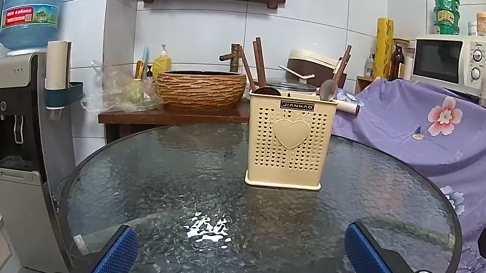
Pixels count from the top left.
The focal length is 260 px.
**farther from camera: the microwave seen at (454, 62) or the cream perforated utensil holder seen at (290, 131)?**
It would be the microwave.

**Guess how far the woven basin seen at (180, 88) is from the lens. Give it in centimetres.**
Its depth is about 94.2 centimetres.

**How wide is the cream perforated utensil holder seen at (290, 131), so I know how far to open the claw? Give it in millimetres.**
About 131 millimetres.

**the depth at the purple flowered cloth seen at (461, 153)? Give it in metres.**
0.601 metres or so.

